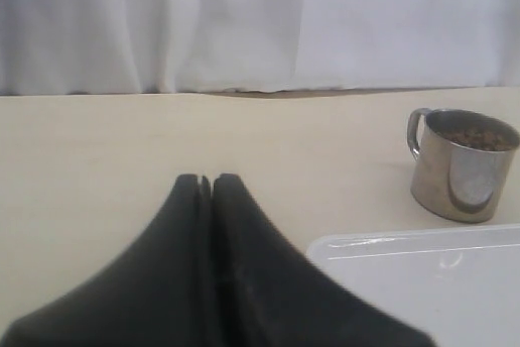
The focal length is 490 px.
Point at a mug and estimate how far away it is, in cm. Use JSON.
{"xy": [464, 153], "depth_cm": 43.6}
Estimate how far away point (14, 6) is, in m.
0.62
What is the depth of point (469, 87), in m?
0.75
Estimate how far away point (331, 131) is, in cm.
61.4
